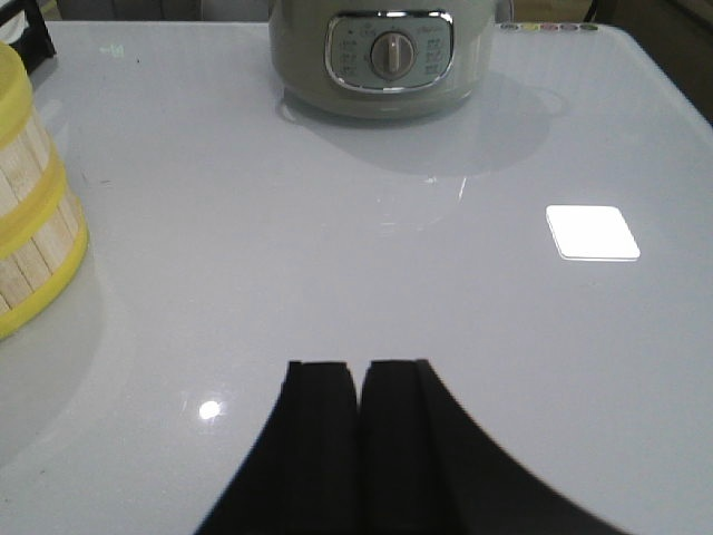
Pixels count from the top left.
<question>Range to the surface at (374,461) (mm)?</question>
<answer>Approximately 89 mm.</answer>
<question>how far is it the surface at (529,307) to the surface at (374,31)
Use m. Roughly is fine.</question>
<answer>Approximately 0.28 m.</answer>
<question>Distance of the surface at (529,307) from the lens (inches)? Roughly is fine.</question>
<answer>Approximately 15 in.</answer>
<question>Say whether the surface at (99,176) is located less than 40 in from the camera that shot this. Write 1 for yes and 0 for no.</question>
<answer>1</answer>
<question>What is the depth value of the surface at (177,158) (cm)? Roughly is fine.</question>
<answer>Approximately 53 cm.</answer>
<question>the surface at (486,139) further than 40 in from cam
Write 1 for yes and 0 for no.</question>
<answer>0</answer>
